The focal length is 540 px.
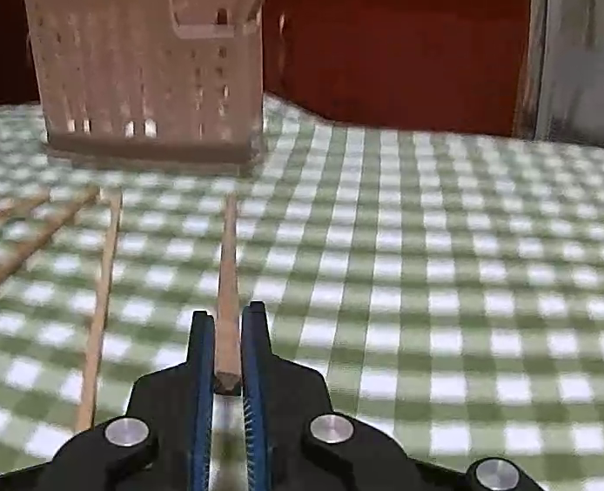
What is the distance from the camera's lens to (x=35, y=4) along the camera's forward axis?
13.39 inches

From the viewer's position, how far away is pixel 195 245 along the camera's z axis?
30.0 centimetres

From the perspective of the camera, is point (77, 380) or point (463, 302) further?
point (463, 302)

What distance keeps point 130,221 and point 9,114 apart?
0.342 meters

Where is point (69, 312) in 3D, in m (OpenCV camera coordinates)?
(-0.112, 0.035, 0.241)

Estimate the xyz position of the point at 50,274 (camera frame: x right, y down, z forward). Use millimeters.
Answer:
(-137, 18, 269)

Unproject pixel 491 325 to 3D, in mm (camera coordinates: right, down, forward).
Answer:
(90, 38, 240)

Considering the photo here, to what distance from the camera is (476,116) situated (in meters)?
0.702

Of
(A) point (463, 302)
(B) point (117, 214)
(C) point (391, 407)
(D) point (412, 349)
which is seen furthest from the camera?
(B) point (117, 214)

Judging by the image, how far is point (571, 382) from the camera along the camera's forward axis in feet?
0.670

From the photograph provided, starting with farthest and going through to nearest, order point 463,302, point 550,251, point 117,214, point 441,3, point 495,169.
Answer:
point 441,3, point 495,169, point 117,214, point 550,251, point 463,302

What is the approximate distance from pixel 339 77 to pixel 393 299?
52.0 cm

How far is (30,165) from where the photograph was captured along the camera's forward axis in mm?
403

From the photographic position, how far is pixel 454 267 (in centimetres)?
28.3

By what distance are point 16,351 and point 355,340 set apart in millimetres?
151

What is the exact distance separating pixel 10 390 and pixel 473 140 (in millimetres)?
403

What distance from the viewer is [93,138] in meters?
0.392

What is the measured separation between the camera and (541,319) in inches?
9.53

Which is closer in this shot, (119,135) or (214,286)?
(214,286)

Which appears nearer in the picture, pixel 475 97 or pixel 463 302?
pixel 463 302

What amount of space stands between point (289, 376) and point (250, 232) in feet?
0.721

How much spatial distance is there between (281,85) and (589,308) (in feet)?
1.898

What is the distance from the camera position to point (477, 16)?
0.631 meters
